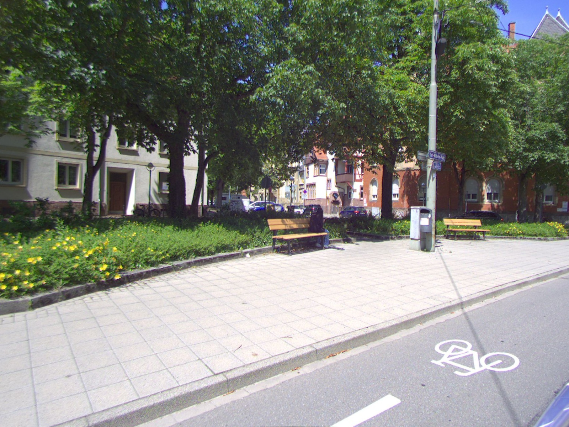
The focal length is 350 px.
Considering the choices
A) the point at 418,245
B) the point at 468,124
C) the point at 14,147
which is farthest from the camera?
the point at 14,147

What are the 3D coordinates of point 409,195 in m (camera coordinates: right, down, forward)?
(12.70, -1.78, 35.56)

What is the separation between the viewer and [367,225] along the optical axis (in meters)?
16.0

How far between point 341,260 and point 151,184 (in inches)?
893

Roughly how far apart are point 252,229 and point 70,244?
187 inches

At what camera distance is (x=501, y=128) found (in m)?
16.5

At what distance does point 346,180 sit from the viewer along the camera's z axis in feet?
178

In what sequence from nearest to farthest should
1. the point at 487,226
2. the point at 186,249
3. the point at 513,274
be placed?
the point at 186,249, the point at 513,274, the point at 487,226

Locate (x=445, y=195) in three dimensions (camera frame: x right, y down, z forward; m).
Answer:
(16.30, -1.76, 35.25)

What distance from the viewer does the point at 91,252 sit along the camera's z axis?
535 cm

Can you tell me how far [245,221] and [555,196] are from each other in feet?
114

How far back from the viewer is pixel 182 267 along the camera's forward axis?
657 cm

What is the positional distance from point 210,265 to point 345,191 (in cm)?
5228

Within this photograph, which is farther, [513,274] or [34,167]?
[34,167]

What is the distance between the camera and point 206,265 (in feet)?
22.5

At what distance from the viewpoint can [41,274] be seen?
15.0 feet

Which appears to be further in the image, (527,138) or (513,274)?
(527,138)

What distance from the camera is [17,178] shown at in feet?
71.9

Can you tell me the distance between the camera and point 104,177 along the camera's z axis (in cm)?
2519

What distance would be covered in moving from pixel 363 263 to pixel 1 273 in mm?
6300

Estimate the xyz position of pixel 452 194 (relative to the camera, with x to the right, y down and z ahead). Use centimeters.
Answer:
(1705, -188, 3531)

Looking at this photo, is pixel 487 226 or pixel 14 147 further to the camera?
pixel 14 147

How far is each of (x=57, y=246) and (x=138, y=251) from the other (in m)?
1.26
